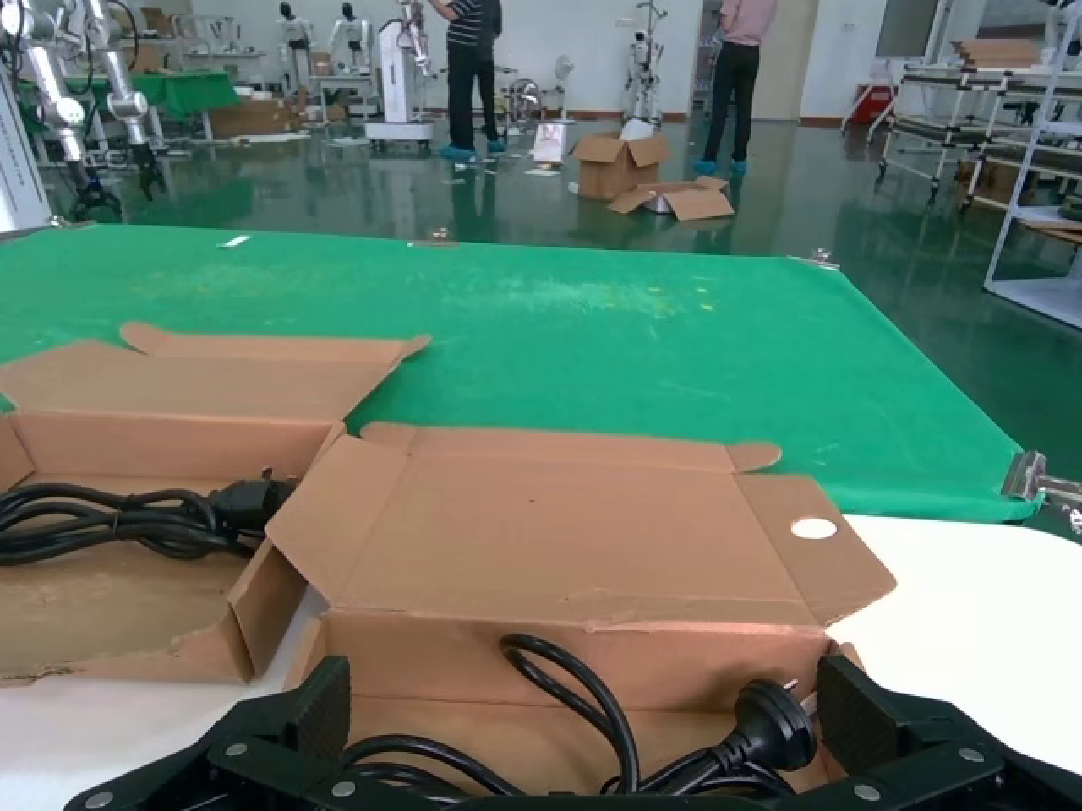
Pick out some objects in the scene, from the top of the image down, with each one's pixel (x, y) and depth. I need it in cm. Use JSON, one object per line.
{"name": "open brown cardboard box", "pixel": [322, 61], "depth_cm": 613.5}
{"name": "white standing fan", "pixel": [563, 66], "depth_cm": 623.0}
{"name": "red trash bin", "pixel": [879, 97], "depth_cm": 589.1}
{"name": "open brown cardboard box", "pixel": [611, 166], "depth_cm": 369.7}
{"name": "open brown cardboard box", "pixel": [700, 198], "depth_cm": 354.6}
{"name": "white metal shelf", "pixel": [1059, 298], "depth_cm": 262.3}
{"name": "open brown cardboard box", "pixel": [200, 413], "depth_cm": 47.0}
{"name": "metal clamp", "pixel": [1027, 478], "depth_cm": 46.0}
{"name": "black power cable", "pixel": [38, 522], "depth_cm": 41.9}
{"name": "open brown cardboard box", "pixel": [685, 575], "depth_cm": 34.6}
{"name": "black power cable", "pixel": [773, 730], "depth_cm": 27.1}

